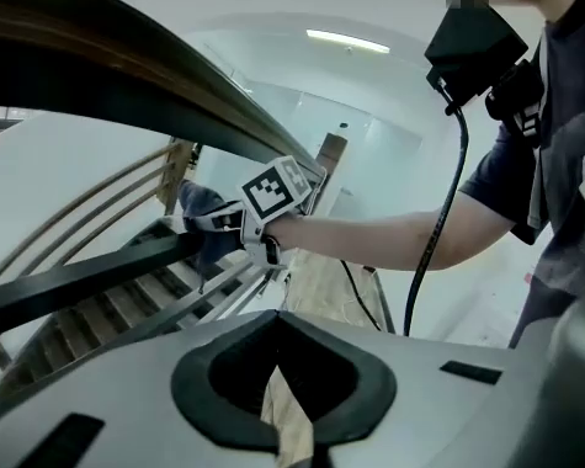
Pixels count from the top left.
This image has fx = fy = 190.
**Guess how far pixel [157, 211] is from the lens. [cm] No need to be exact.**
159 centimetres

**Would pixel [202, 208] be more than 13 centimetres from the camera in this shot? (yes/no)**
Yes

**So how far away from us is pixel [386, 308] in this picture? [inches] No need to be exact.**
79 inches

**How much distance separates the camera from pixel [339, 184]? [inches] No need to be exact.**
115 inches

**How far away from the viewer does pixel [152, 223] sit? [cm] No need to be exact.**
154 centimetres

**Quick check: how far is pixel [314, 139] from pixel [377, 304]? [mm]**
2584 millimetres

